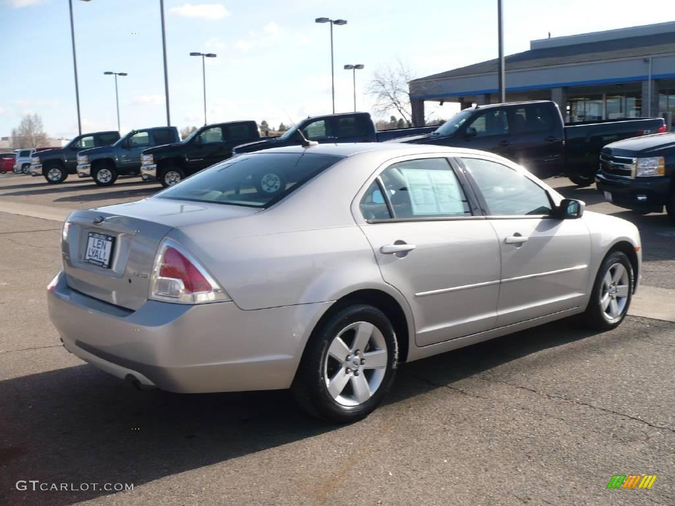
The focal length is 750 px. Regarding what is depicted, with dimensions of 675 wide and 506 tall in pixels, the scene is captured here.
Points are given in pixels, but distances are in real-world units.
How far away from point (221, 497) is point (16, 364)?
2.69 metres

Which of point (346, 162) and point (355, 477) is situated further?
point (346, 162)

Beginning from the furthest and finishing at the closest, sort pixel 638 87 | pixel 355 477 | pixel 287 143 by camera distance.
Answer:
pixel 638 87
pixel 287 143
pixel 355 477

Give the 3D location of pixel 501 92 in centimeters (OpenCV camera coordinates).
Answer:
(522, -510, 2369)

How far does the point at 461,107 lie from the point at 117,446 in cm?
5138

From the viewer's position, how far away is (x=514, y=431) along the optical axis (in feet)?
13.2

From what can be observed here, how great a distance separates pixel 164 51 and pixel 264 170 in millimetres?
31169

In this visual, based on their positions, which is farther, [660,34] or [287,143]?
[660,34]

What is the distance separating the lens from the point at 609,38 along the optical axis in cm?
5062

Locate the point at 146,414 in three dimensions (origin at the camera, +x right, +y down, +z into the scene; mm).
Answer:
(-1118, 945, 4355)

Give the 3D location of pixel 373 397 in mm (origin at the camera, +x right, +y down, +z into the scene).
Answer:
(205, 827, 4262)

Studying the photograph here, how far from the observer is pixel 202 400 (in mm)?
4637

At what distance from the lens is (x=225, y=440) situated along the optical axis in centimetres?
399

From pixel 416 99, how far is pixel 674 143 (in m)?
37.3

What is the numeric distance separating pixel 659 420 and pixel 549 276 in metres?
1.39

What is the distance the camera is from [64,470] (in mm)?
3596

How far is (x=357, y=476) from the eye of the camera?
353 centimetres

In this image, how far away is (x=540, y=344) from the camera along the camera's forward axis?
18.7ft

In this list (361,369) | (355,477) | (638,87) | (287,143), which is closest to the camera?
(355,477)

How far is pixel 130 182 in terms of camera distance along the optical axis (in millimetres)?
29516

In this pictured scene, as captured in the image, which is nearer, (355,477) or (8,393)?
(355,477)

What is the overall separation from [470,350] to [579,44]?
50.9 metres

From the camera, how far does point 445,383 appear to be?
4859mm
